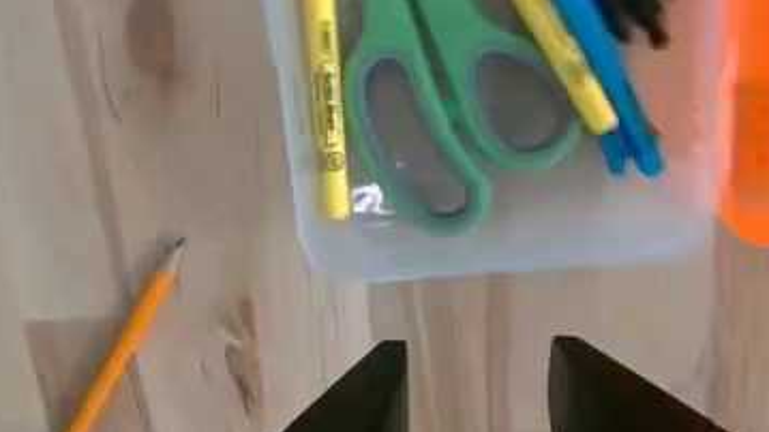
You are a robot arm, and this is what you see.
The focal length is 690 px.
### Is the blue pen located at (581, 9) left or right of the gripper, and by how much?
Maybe 1.7 inches right.

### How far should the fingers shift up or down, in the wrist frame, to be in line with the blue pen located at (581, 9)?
Estimate: 1.9 inches up.

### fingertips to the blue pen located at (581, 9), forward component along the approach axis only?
Close to 5.2 inches.

